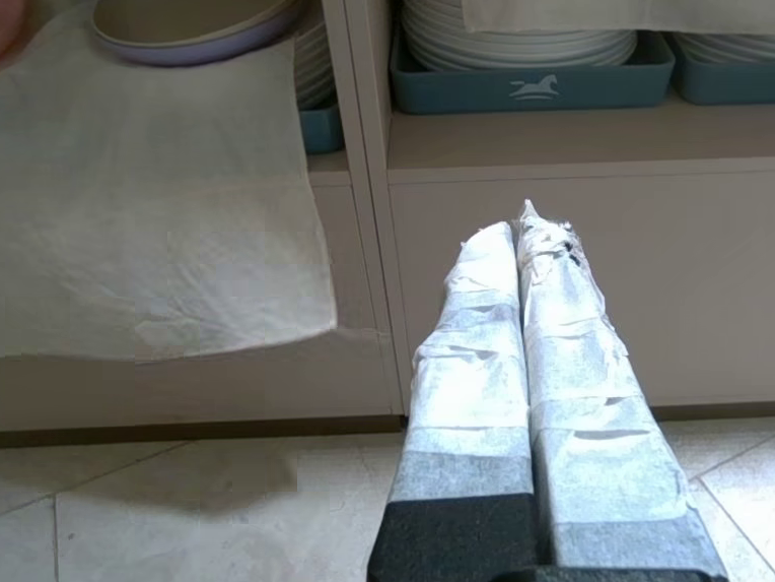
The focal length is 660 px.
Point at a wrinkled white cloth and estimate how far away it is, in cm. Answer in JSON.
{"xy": [65, 202], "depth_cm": 54.5}
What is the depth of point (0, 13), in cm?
62.6
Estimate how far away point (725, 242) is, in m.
0.602
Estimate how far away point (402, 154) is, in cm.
56.0
